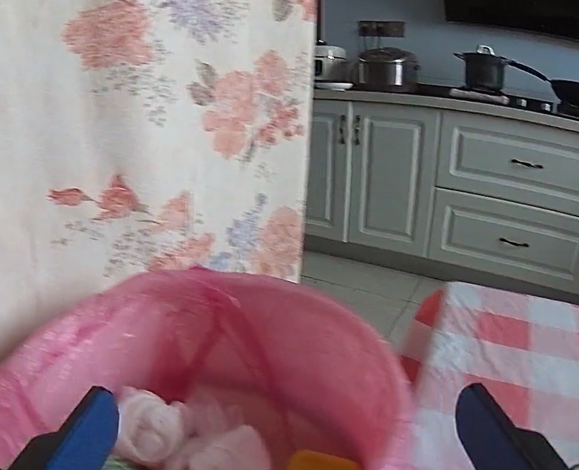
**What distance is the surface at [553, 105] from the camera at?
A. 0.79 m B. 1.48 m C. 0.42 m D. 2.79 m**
B.

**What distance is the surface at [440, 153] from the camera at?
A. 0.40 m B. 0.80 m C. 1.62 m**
C.

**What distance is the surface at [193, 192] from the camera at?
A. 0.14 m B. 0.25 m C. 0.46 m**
C.

